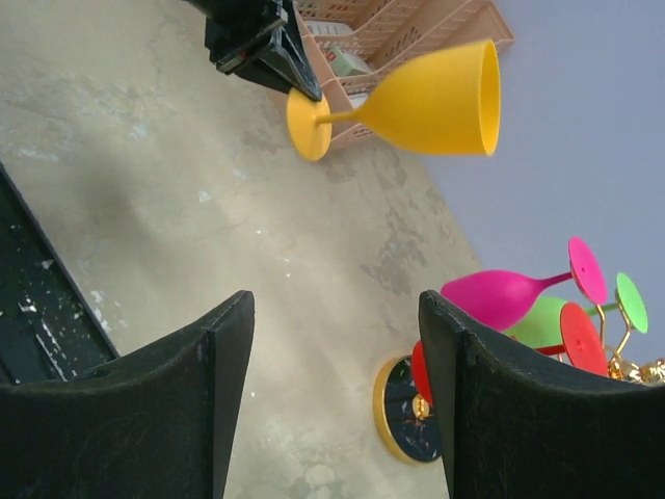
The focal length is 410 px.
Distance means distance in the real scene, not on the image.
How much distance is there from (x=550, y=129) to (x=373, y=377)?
1.777ft

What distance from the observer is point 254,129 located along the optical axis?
62.2cm

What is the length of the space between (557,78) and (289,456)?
72.8cm

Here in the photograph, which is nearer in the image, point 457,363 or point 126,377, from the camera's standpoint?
point 126,377

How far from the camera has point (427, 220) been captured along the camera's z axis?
2.717ft

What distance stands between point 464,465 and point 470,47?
27.4 centimetres

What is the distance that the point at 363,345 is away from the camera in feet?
1.987

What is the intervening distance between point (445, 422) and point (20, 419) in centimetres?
10.3

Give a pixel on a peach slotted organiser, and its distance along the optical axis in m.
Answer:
(416, 22), 0.790 m

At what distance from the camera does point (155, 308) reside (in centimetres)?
44.1

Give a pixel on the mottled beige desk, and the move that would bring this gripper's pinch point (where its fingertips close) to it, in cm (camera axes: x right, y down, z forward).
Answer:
(156, 207), offset (-21.6, -7.2, 33.2)

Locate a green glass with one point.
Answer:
(540, 322)

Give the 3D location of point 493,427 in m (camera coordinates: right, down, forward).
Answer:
(0.031, 0.034, 0.081)

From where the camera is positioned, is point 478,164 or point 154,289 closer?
point 154,289

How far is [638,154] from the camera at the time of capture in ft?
2.198

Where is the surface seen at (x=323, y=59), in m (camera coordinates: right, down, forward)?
(-0.025, -0.310, 0.646)

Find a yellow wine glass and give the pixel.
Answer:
[426, 99]

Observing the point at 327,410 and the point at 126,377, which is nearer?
the point at 126,377

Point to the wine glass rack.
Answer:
[401, 416]

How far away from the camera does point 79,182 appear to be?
0.437 meters

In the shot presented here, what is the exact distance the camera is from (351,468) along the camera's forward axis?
1.709 ft

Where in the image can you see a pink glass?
[499, 296]

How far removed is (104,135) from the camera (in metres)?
0.472
